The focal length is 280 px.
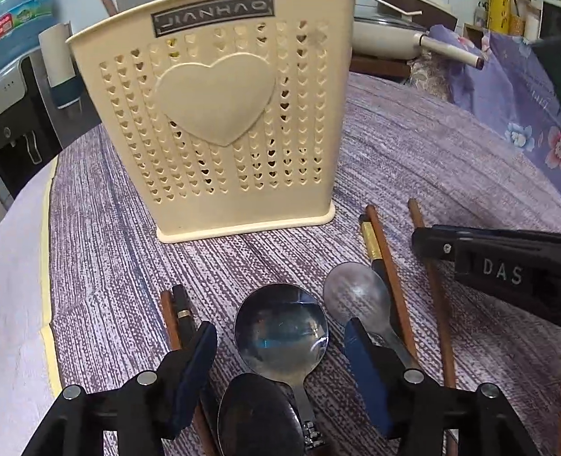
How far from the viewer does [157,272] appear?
0.170m

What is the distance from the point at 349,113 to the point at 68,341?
0.379 m

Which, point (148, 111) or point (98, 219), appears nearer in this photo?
point (148, 111)

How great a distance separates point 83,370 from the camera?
11.9 centimetres

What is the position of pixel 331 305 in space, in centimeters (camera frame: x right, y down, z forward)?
(2.8, 4.1, 14.1)

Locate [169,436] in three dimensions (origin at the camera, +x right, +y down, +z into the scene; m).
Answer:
(-0.030, 0.055, 0.053)

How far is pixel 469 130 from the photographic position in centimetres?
31.3

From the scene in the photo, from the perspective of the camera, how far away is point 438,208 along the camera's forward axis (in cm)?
19.8

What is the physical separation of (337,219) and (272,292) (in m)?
0.096

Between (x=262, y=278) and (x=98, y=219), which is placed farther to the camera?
(x=98, y=219)

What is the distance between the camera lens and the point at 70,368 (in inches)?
4.65

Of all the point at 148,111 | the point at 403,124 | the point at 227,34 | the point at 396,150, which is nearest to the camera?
the point at 227,34

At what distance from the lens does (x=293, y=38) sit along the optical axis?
10.1 cm

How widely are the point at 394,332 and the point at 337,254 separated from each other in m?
0.063

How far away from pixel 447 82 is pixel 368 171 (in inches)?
25.33

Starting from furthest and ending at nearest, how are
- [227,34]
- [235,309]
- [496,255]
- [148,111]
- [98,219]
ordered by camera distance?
[98,219] > [235,309] > [148,111] > [227,34] > [496,255]

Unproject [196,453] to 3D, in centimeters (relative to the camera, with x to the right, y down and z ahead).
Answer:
(-4.0, 10.5, 9.2)

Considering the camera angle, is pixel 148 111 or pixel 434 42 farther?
pixel 434 42

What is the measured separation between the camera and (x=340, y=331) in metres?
0.135

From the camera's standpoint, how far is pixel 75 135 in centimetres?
58.9

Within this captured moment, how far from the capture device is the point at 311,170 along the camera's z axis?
6.31 inches

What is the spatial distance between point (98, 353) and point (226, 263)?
0.338 ft

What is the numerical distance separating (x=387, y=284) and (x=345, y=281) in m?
0.026
